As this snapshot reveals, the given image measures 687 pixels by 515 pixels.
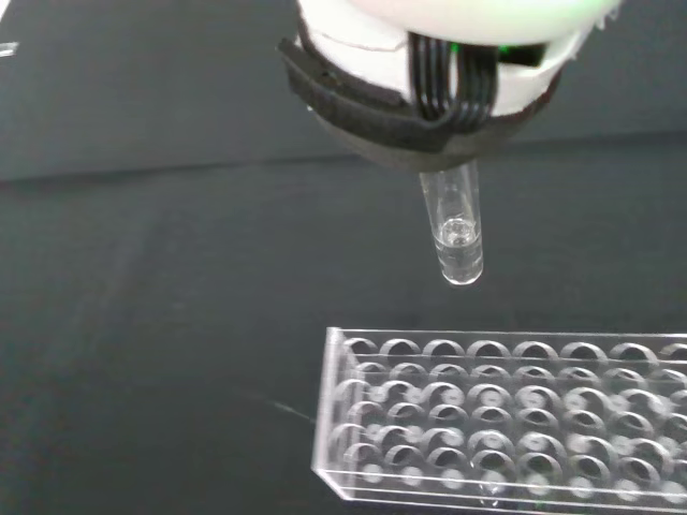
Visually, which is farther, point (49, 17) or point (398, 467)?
point (49, 17)

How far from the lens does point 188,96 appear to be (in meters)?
0.614

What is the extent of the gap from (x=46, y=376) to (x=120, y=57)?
338mm

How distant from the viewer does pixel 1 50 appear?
2.339ft

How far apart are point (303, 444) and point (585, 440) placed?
17.2 centimetres

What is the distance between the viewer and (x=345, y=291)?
18.64 inches

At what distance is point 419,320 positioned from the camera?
0.450 meters

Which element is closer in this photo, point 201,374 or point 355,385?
point 355,385

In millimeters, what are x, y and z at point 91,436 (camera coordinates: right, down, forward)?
(-176, 123, 458)

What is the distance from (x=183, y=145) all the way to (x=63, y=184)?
0.368ft

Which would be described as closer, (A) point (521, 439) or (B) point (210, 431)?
(A) point (521, 439)

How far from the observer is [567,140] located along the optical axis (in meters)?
0.499

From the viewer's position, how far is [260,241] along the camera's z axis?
51.1 centimetres

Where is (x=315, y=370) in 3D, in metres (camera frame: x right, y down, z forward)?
(-0.022, 0.077, 0.447)

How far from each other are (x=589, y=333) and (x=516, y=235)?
86mm

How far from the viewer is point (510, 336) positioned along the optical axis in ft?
1.399

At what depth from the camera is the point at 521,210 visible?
0.476m

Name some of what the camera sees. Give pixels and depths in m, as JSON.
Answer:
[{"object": "rack", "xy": [503, 429], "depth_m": 0.398}]
